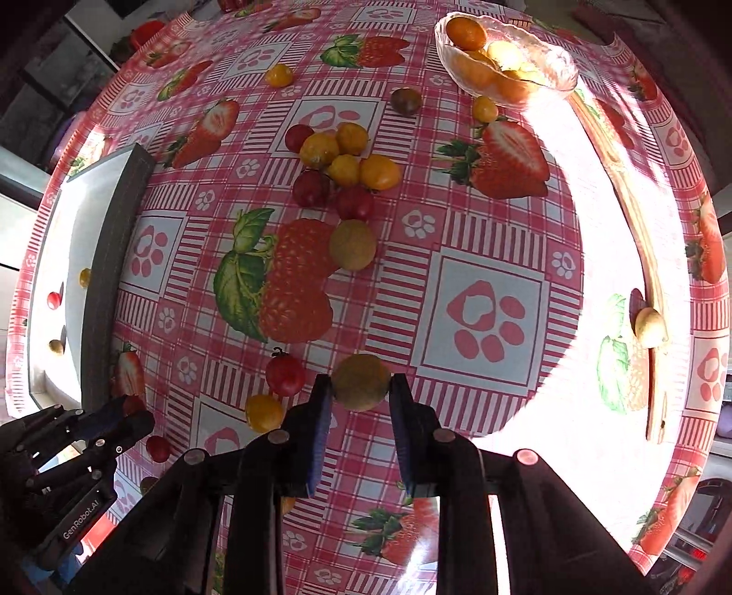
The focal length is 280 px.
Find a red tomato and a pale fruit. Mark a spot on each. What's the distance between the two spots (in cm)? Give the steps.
Red tomato: at (286, 372), depth ≈ 13.8 cm
Pale fruit: at (362, 376), depth ≈ 11.2 cm
Offset in the image plane ≈ 3.9 cm
Depth offset = 13.8 − 11.2 = 2.6 cm
Total distance = √(offset in the image plane² + depth offset²) = √(3.9² + 2.6²) = 4.7 cm
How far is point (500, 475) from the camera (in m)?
0.061
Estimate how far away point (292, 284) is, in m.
0.161
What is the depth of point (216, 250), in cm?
17.1
